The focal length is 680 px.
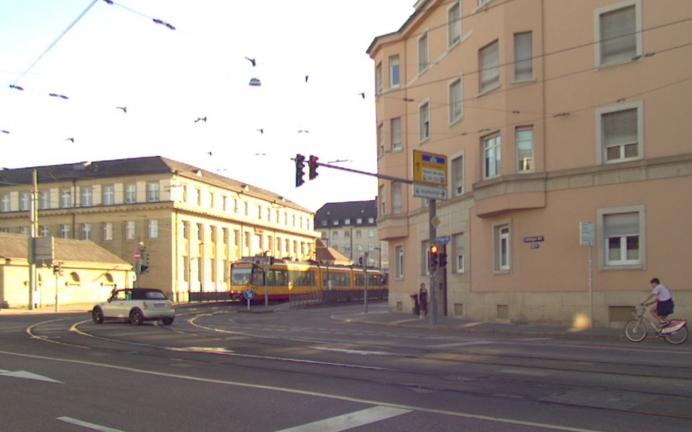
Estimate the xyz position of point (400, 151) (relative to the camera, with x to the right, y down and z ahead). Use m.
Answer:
(2.95, -3.34, 36.97)

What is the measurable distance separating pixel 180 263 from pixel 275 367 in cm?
6118

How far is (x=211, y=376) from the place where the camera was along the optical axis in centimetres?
1099

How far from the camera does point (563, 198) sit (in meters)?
24.3

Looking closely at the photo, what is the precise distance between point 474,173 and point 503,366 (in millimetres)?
17354

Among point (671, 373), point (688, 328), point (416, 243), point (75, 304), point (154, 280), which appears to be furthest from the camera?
point (154, 280)

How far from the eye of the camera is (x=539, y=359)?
13.9 metres

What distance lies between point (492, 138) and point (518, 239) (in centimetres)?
399

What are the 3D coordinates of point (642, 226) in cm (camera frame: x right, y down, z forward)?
(974, 37, 2246)

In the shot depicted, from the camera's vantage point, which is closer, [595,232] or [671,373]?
[671,373]

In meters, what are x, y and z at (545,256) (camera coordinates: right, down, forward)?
(7.19, 1.44, 24.54)

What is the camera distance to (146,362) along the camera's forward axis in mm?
12988

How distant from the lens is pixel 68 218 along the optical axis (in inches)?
2904

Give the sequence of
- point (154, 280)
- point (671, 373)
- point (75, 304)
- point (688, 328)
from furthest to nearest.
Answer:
point (154, 280)
point (75, 304)
point (688, 328)
point (671, 373)

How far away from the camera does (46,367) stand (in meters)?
12.5

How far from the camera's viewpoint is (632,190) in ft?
74.7

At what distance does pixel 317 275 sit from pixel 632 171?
42.2 m

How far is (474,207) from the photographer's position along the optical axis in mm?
28804

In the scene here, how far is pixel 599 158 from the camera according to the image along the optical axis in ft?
77.5

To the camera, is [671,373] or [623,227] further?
[623,227]

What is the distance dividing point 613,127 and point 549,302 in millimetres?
6207

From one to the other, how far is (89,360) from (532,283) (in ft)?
54.4

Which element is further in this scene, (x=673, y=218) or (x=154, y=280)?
(x=154, y=280)
